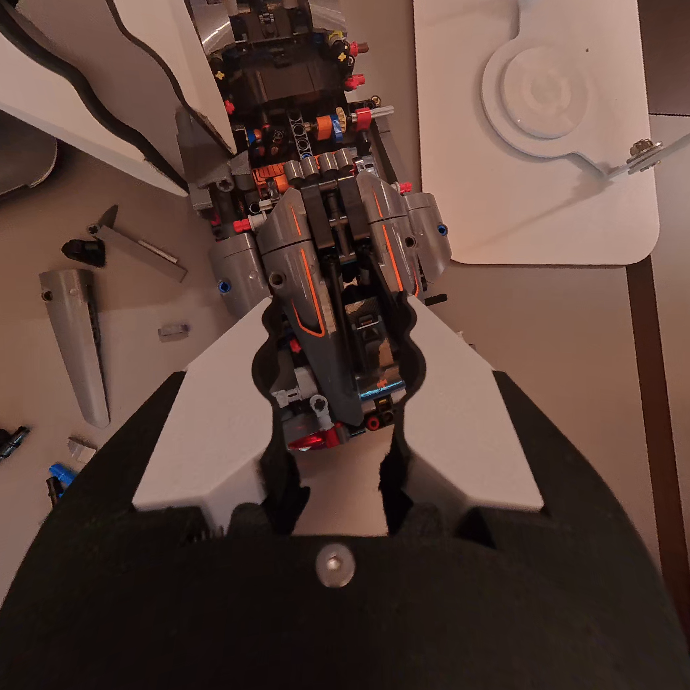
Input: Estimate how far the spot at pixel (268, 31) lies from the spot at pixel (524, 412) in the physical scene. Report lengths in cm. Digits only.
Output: 20
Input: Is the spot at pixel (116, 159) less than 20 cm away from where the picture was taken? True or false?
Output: True
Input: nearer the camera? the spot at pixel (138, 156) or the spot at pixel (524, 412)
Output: spot at pixel (524, 412)
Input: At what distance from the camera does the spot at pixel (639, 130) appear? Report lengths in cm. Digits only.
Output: 23
